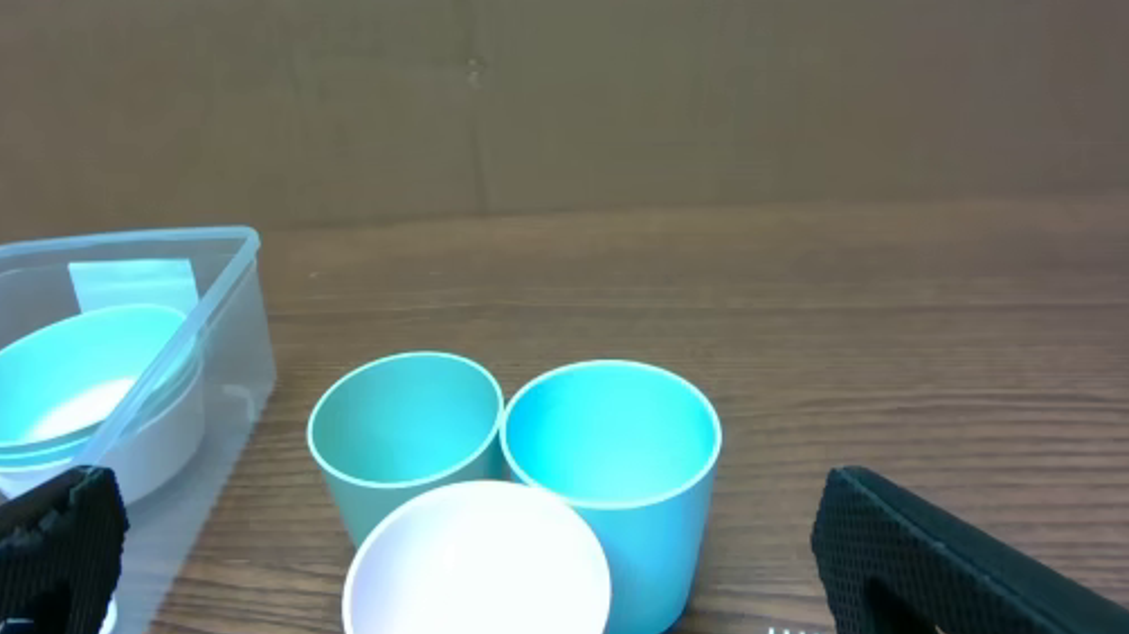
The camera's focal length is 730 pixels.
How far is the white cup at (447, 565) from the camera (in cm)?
20.9
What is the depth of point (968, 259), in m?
0.48
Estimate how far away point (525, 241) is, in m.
0.59
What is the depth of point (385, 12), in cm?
57.2
